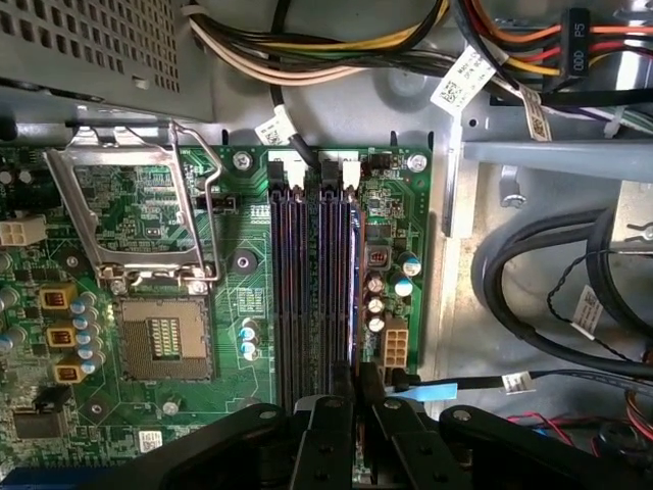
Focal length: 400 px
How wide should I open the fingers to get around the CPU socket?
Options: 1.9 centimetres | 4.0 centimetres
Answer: 4.0 centimetres
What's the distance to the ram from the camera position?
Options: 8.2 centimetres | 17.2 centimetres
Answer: 17.2 centimetres
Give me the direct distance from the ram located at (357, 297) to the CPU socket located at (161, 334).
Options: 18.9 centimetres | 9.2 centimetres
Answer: 9.2 centimetres
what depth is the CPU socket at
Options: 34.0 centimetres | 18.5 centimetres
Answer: 18.5 centimetres
